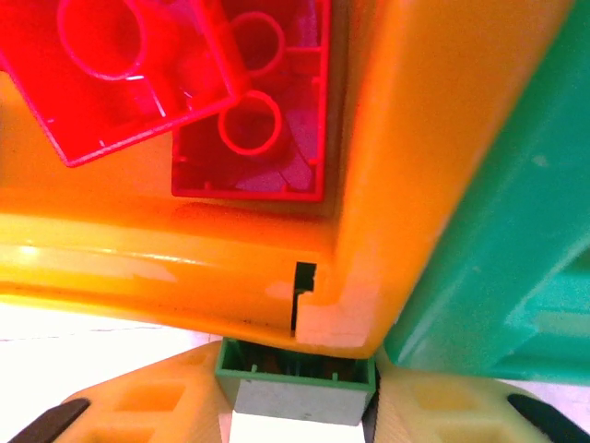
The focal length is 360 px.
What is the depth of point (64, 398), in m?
0.11
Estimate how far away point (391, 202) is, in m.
0.04
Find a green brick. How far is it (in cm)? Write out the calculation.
Position in the image: (295, 379)
Edge pixels: (216, 373), (373, 394)
Size in the image = √((373 − 216)² + (394 − 373)²) = 158 px
Actual size ≈ 3.0 cm
Depth = focal length × actual size ÷ size in the image = 360 × 3.0 ÷ 158 = 6.8 cm
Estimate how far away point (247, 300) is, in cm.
5.9
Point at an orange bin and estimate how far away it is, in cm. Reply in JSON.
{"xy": [185, 254], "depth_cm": 5.6}
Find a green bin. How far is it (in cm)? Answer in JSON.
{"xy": [480, 231], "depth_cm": 3.9}
